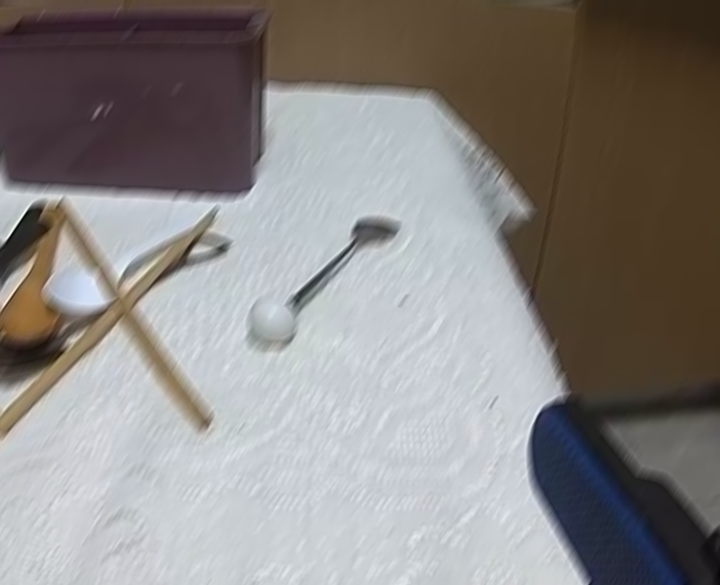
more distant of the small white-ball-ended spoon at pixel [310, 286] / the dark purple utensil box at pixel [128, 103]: dark purple utensil box
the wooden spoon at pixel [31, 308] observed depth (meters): 0.290
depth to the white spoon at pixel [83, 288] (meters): 0.315
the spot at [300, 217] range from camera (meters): 0.399
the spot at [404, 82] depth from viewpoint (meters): 0.622
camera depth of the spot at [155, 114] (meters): 0.382
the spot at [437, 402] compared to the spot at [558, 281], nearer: spot at [437, 402]
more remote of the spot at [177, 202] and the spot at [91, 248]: spot at [177, 202]
